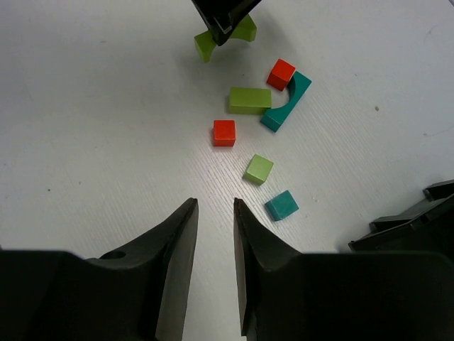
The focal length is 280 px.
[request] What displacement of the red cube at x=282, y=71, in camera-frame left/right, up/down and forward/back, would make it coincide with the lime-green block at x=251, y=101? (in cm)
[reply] left: 4.0 cm / down: 4.1 cm / back: 1.2 cm
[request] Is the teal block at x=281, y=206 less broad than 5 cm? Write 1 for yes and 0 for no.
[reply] 1
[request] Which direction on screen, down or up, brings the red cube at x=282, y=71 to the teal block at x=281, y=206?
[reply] down
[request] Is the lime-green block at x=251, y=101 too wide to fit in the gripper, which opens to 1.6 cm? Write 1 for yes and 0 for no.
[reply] 1
